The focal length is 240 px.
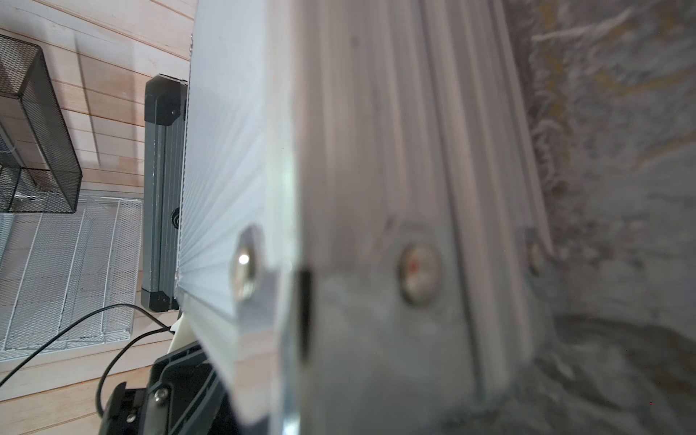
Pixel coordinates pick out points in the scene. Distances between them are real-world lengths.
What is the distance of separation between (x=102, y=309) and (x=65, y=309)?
6.2 cm

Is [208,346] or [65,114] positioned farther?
[65,114]

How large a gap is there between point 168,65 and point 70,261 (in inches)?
19.14

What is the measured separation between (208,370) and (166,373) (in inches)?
1.02

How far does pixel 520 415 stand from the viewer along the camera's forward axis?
61 millimetres

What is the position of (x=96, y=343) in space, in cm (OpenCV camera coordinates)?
(-52.3, 26.5, 53.4)

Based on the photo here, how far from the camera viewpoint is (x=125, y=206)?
67.7 centimetres

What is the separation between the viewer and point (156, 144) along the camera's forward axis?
0.295 meters

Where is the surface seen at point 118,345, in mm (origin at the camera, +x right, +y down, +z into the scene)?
(-540, 306, 609)

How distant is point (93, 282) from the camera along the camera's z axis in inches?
22.63

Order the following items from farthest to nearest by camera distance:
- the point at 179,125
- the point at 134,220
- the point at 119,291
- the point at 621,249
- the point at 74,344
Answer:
1. the point at 134,220
2. the point at 119,291
3. the point at 74,344
4. the point at 179,125
5. the point at 621,249

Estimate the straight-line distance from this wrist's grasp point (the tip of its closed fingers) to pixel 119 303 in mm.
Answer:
724

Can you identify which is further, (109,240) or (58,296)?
(109,240)

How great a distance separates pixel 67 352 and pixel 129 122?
520mm

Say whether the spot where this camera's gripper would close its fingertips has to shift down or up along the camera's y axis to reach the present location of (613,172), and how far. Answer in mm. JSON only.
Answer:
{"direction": "up", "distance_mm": 59}

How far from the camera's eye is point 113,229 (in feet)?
2.093

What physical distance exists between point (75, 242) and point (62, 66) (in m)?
0.369

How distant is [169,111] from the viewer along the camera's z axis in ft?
0.938

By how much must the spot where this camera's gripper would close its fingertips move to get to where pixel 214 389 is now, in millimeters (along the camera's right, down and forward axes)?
(-68, 41, 41)

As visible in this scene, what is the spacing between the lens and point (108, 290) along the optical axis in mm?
584

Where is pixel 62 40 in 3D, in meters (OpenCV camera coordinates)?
(-0.468, -0.281, 0.416)

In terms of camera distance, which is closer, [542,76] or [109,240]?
[542,76]

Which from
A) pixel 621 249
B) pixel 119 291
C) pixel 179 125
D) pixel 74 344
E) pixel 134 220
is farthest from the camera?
pixel 134 220

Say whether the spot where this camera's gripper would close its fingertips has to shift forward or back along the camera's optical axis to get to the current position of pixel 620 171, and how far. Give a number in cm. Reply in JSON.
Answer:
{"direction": "back", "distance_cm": 4.5}

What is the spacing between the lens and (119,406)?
0.131 meters

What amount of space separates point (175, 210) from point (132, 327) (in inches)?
17.48

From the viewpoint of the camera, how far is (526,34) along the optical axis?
2.51 inches
